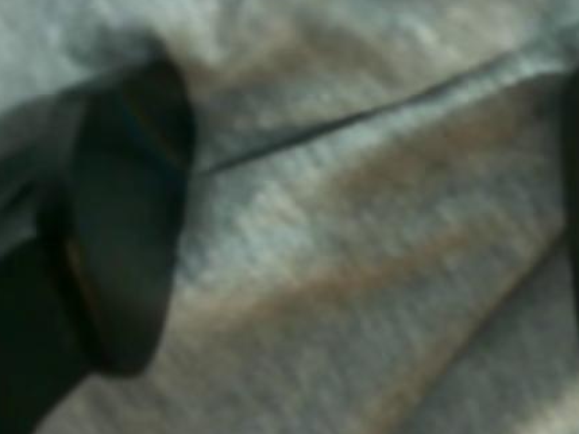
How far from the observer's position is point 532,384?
0.110 m

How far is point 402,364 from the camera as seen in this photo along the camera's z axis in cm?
11.3

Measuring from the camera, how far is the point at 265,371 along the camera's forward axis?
118 millimetres

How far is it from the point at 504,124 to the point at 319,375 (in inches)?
1.88

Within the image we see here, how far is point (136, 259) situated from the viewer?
0.318 ft

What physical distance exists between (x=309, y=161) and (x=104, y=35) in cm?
3.5

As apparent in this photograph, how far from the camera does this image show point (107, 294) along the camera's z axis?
9.1cm

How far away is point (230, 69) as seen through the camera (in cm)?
10.6

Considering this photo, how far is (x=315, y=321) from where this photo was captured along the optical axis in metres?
0.115

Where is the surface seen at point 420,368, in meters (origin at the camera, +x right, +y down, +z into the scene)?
(0.020, 0.023, 0.113)

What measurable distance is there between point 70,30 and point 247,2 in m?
0.027

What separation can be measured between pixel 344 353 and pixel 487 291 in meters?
0.024

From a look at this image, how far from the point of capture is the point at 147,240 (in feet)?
0.329

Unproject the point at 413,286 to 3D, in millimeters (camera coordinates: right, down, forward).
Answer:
(19, 10, 111)

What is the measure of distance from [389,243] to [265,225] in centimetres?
1.8

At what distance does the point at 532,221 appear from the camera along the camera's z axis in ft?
0.344

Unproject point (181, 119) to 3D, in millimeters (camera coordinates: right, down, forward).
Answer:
(-15, -14, 109)
